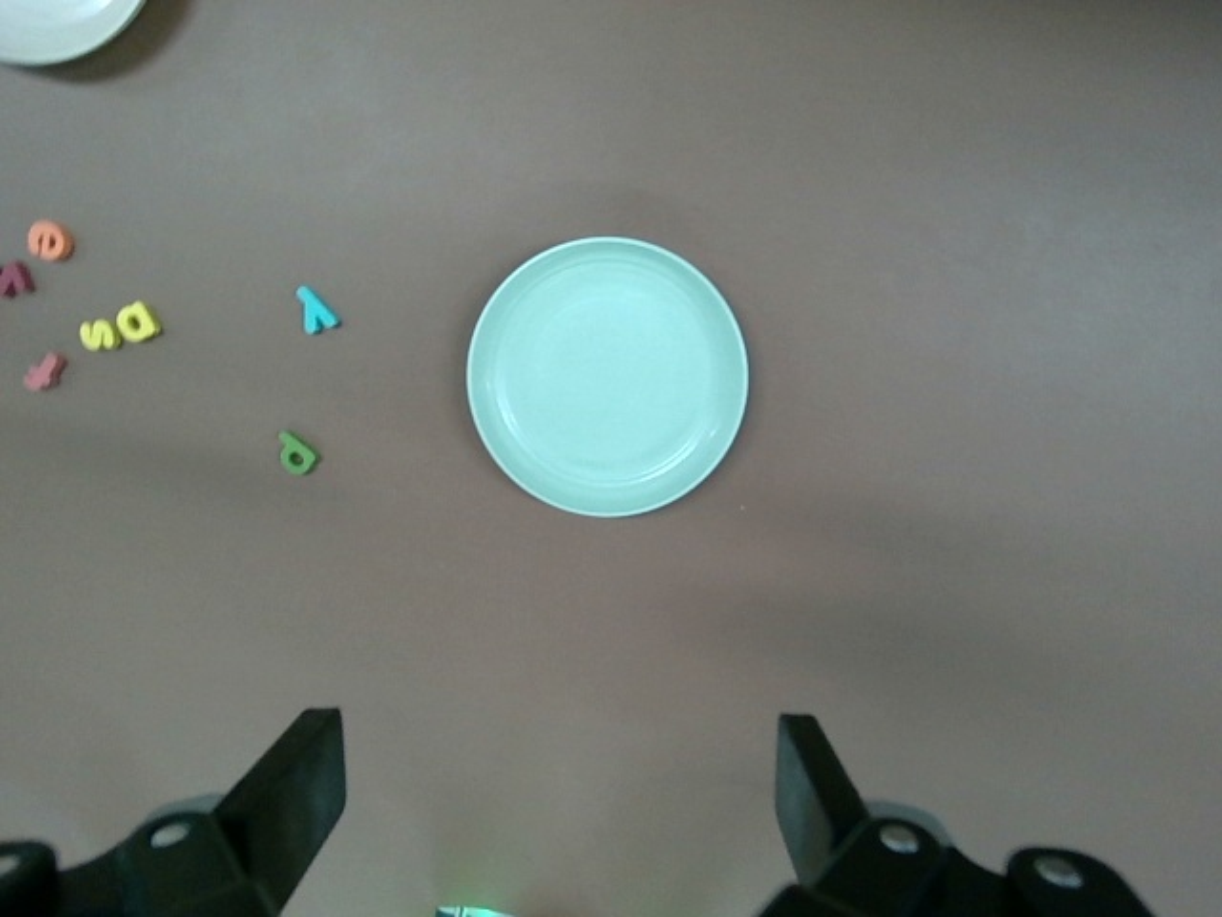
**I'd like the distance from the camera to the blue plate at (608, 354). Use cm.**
~54 cm

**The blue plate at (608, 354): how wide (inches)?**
~8 in

